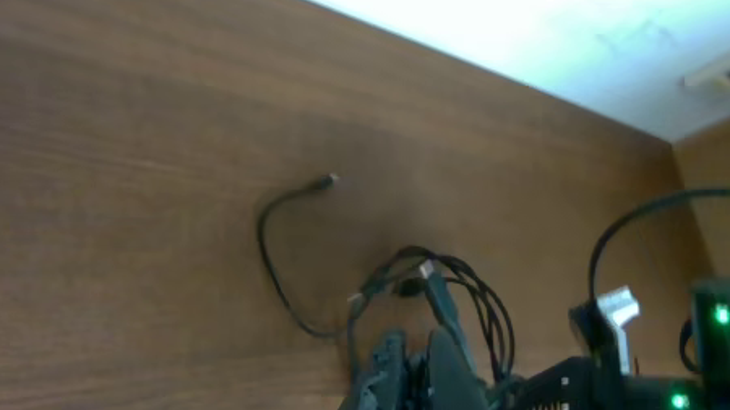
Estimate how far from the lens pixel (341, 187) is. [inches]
20.6 inches.

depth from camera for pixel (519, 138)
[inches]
28.5 inches.

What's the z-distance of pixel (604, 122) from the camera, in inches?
34.9 inches.

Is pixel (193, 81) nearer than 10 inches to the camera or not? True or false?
False.

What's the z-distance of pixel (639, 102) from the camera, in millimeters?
860 millimeters.

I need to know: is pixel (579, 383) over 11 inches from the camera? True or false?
True.

